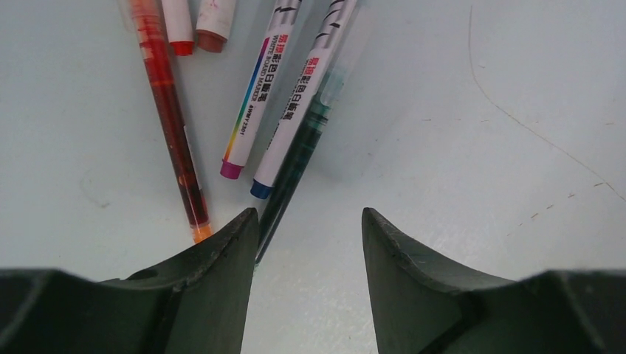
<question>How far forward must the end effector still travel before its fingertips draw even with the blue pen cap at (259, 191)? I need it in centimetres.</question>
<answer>0.9</answer>
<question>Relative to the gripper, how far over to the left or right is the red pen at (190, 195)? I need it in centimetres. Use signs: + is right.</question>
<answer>-5.5</answer>
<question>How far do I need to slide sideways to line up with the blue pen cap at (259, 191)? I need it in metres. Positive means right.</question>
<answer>-0.024</answer>
